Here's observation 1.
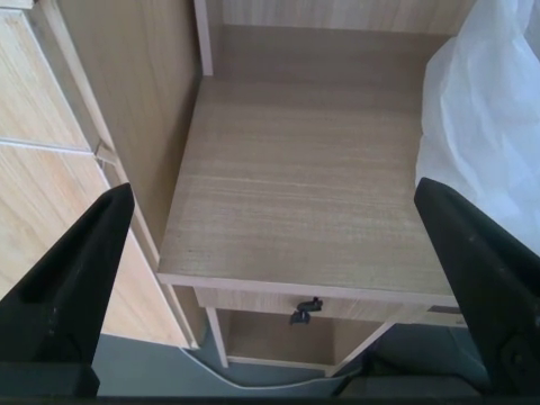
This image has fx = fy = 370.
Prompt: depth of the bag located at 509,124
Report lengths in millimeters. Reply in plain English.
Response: 386 mm from the camera.

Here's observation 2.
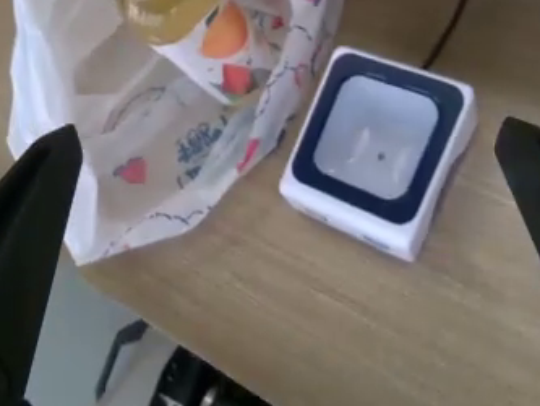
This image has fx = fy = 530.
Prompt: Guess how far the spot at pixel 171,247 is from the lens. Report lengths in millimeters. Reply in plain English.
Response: Approximately 431 mm.

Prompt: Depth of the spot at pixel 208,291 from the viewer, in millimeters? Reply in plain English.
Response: It's roughly 415 mm from the lens.

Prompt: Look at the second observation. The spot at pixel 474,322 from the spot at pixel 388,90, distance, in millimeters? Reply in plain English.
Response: 159 mm

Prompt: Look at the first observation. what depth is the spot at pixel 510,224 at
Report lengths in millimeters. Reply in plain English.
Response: It's 389 mm away.

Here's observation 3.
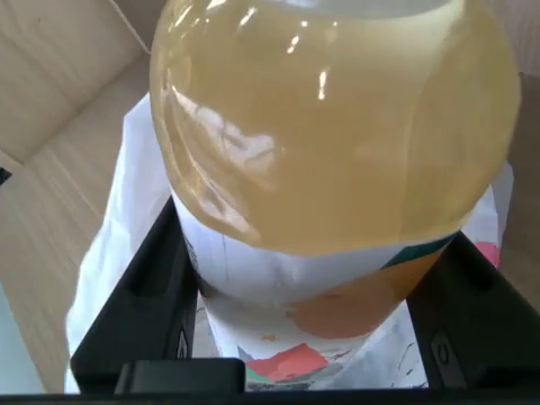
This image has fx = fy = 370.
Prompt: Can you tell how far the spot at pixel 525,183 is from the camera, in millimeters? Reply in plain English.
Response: 275 mm from the camera.

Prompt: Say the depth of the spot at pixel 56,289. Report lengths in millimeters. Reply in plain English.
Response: Approximately 357 mm.

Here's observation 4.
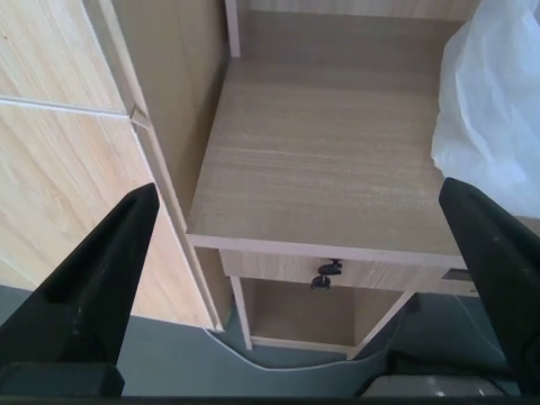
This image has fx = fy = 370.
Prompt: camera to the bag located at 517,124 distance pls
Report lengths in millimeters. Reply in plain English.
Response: Roughly 389 mm.

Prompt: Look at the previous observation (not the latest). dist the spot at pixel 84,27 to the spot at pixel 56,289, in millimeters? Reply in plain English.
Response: About 342 mm apart.

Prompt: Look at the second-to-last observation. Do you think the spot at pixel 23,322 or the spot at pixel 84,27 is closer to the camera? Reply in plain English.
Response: The spot at pixel 23,322 is in front.

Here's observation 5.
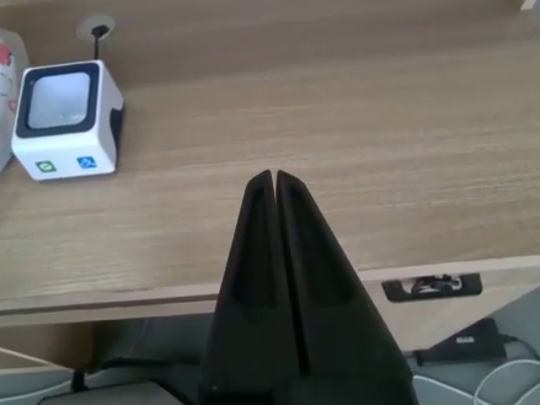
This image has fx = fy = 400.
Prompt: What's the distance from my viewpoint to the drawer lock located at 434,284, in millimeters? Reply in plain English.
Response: 443 mm.

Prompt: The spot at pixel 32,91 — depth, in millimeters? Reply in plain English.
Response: Maybe 401 mm.

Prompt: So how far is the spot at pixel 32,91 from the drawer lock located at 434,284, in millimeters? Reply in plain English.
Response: About 471 mm, straight-line.

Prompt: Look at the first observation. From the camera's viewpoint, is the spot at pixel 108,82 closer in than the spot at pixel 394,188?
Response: yep

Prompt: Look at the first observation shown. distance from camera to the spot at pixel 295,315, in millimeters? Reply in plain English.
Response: About 441 mm from the camera.

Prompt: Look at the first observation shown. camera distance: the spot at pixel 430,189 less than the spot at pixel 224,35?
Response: yep

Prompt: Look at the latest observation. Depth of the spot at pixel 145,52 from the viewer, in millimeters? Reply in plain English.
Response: I'd say 510 mm.

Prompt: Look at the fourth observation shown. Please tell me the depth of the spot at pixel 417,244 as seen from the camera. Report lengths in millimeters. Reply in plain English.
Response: 407 mm.

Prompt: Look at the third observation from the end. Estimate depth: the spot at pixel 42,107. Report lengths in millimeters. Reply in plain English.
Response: It's roughly 503 mm from the lens.

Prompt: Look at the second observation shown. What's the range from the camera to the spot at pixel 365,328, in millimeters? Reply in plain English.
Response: The depth is 373 mm.

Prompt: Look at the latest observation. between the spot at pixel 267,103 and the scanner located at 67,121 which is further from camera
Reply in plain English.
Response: The more distant is the spot at pixel 267,103.

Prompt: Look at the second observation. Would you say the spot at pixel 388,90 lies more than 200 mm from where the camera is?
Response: yep

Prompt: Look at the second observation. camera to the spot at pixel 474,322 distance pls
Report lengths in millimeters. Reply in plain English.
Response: It's 353 mm away.

